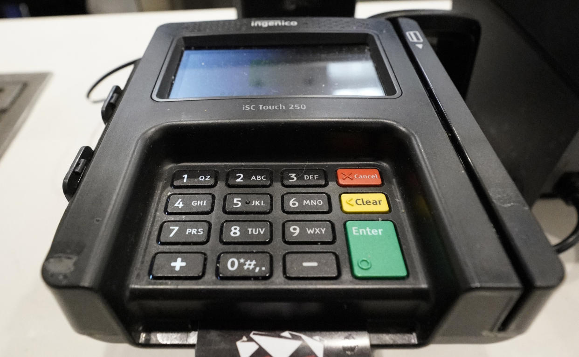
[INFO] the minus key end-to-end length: 2 cm
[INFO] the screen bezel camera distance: 28 cm
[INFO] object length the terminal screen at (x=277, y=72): 9 cm
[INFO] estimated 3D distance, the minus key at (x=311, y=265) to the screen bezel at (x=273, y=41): 13 cm
